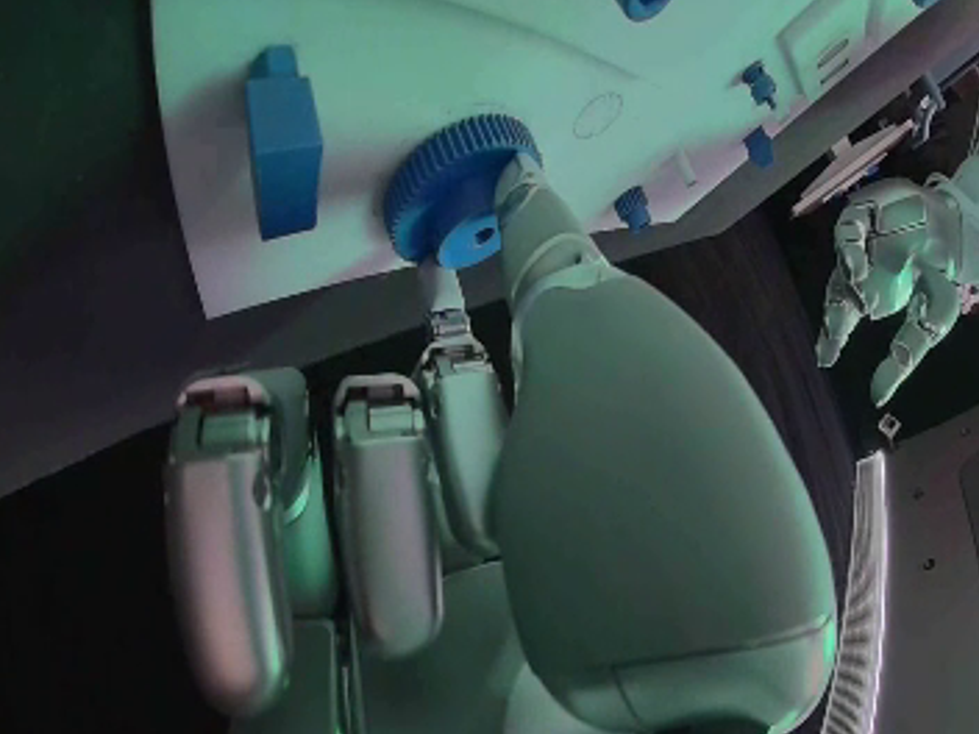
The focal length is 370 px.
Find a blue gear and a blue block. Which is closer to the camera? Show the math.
Blue gear: at (440, 201), depth ≈ 11.2 cm
Blue block: at (279, 104), depth ≈ 5.2 cm
Comparison: 5.2 < 11.2
Closer: blue block
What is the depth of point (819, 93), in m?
0.21
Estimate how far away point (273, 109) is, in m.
0.05
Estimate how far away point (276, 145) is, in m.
0.05
